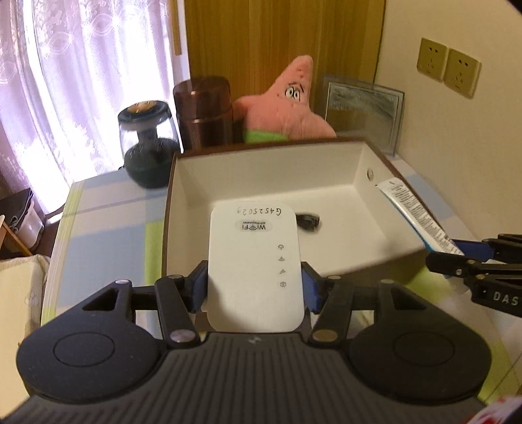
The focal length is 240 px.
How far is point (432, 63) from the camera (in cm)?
36.9
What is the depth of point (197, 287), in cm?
11.5
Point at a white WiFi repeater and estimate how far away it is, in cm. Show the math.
Pixel: (254, 261)
Opposite edges: (208, 265), (301, 267)
Apparent span = √((301 − 208)² + (267 − 265)²) = 93 px
Physical span ≈ 5.4 cm
Depth = focal length × physical span / apparent span = 240 × 5.4 / 93 = 13.9 cm
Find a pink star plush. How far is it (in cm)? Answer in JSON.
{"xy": [293, 104], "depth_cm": 45.7}
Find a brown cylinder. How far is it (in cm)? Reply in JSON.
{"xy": [204, 110], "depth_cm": 40.2}
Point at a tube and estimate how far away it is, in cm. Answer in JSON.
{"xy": [414, 212], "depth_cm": 19.4}
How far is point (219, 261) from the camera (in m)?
0.138
